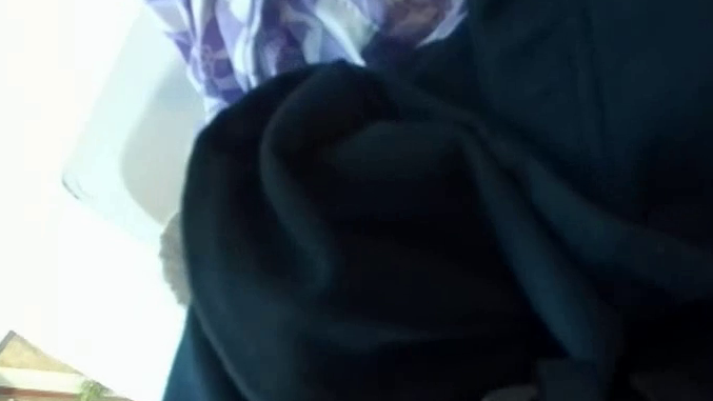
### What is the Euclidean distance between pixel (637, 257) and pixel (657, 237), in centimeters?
0.5 centimeters

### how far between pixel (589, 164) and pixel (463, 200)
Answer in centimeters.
2.5 centimeters

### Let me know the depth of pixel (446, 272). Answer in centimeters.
14.8 centimeters

